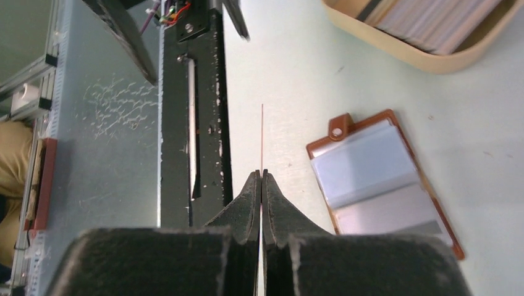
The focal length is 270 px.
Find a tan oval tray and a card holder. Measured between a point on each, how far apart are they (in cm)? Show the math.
Tan oval tray: pixel (441, 61), depth ≈ 24.3 cm
Card holder: pixel (377, 190), depth ≈ 27.3 cm
Difference across the image ≈ 13.2 cm
Depth difference = 27.3 - 24.3 = 3.0 cm
Distance = sqrt(difference across the image^2 + depth difference^2) = sqrt(13.2^2 + 3.0^2) = 13.5 cm
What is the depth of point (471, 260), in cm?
23.5
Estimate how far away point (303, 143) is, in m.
0.332
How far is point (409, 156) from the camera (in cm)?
26.7
